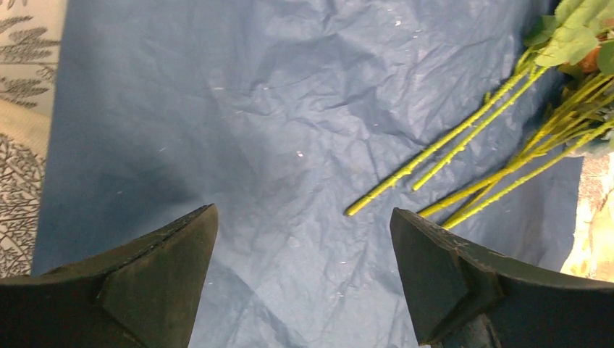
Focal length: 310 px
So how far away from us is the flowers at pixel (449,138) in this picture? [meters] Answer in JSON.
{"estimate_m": 0.264}
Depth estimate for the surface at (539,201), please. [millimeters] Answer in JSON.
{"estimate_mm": 365}
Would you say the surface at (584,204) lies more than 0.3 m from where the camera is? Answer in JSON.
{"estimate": true}
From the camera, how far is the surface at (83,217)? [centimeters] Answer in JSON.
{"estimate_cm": 14.4}
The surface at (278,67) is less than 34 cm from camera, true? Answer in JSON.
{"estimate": true}
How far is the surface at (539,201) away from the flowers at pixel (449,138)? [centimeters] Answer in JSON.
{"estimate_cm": 19.4}
